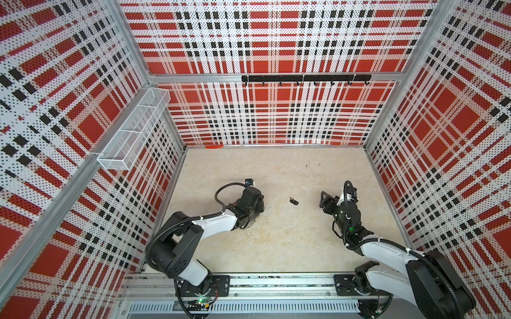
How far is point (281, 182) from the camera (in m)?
1.08
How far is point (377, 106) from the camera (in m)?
1.07
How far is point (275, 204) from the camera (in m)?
0.97
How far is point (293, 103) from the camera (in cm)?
107.0
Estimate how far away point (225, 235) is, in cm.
89.2
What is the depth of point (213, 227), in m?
0.55
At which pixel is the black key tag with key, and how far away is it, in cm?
(292, 200), 98.9 cm
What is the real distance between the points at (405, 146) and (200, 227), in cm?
98.5
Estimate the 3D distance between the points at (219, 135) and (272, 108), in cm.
38.7
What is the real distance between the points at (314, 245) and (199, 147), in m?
0.92
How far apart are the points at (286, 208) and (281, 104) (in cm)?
56.0
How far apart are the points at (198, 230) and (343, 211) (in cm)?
47.2
